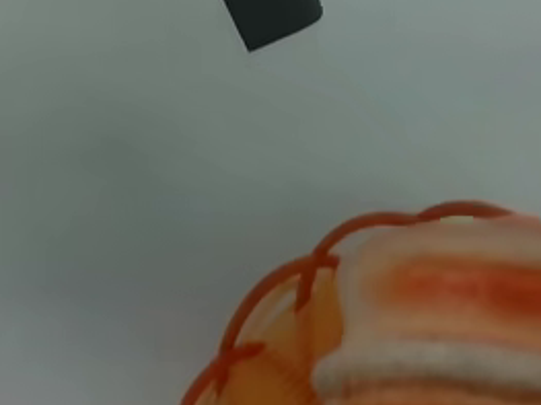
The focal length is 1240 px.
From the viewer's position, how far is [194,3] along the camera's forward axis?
36.2 cm

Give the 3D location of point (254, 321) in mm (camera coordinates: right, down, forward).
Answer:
(-4, 30, 318)

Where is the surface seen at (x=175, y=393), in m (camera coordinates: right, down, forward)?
(-0.024, 0.048, 0.310)

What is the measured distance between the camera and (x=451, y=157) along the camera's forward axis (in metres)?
0.349

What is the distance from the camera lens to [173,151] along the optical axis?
13.37 inches

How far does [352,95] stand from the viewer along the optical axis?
0.354 metres

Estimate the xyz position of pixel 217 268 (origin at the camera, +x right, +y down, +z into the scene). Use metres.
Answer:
(-0.014, 0.017, 0.326)

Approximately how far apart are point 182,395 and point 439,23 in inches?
5.40

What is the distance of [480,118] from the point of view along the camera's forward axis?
356mm

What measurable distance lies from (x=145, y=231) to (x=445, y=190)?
0.084m

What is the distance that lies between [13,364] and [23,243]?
0.033 metres

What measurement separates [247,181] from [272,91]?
0.030m

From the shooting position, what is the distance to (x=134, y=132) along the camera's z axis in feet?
1.118

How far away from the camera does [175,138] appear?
34.1 centimetres

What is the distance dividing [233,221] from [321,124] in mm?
40

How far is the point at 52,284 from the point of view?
1.045ft

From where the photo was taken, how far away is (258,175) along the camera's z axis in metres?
0.340
